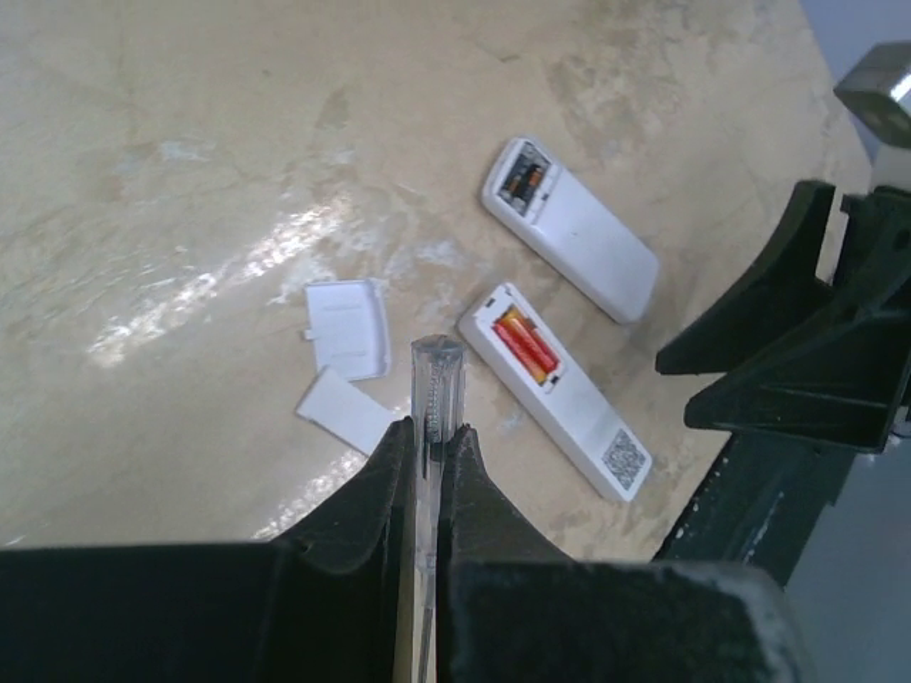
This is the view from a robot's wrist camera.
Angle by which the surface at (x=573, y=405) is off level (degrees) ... 2°
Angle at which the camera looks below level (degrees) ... 59°
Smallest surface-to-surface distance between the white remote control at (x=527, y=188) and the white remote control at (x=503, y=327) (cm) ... 3.6 cm
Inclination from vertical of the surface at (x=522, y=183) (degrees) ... 90°
